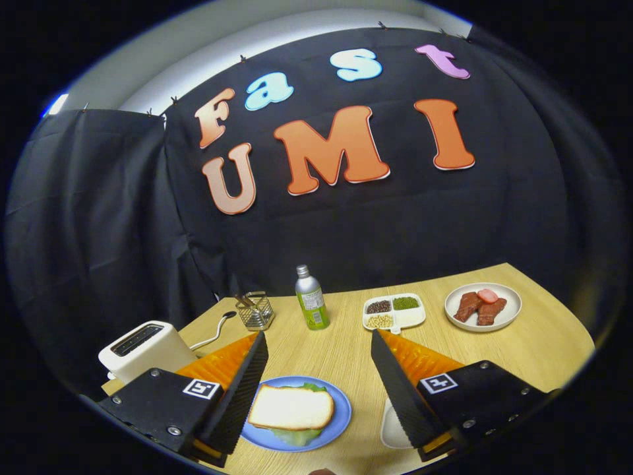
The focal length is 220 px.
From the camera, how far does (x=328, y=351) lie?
0.432 metres

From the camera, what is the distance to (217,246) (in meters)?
1.048

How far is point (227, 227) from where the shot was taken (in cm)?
96.2

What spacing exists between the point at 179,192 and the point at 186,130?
0.421 m

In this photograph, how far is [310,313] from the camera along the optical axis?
0.520 metres

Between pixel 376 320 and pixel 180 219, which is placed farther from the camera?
pixel 180 219

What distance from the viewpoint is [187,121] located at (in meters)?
0.902

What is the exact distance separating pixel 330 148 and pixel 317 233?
0.361 metres

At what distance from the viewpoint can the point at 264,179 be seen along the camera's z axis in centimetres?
82.3

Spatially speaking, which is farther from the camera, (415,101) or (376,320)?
(415,101)

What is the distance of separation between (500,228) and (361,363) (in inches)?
27.72

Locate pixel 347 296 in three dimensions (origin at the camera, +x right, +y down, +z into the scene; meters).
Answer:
(0.104, 0.228, 0.700)

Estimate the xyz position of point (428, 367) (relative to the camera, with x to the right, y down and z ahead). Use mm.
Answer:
(59, 78, 83)

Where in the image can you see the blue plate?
(341, 415)

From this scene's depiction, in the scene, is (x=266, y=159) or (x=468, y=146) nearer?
(x=468, y=146)

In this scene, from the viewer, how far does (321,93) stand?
656mm

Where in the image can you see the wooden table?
(522, 356)

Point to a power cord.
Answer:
[215,332]

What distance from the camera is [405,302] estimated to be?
537mm

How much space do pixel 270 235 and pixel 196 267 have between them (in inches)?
20.54
